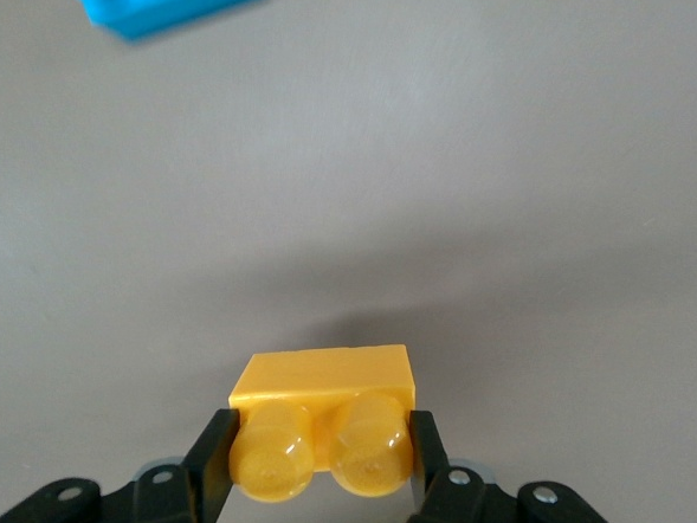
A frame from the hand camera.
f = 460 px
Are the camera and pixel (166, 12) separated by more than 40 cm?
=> No.
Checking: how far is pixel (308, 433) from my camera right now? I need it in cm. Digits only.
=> 14.5
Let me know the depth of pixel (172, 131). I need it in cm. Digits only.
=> 28.3
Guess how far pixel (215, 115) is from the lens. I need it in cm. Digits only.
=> 28.1
